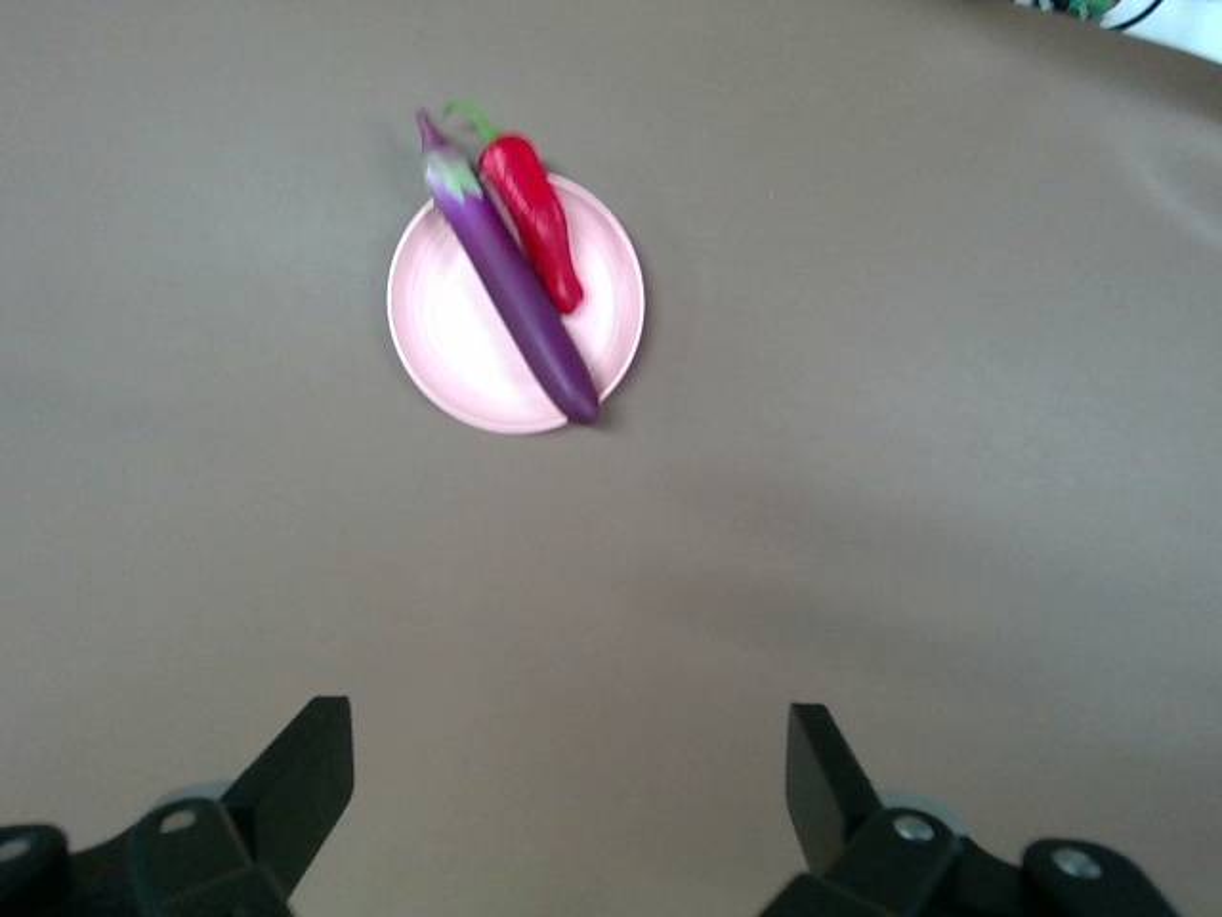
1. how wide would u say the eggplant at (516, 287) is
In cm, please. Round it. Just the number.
4
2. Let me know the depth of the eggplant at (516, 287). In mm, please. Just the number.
543
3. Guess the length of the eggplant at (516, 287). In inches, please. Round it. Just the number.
10
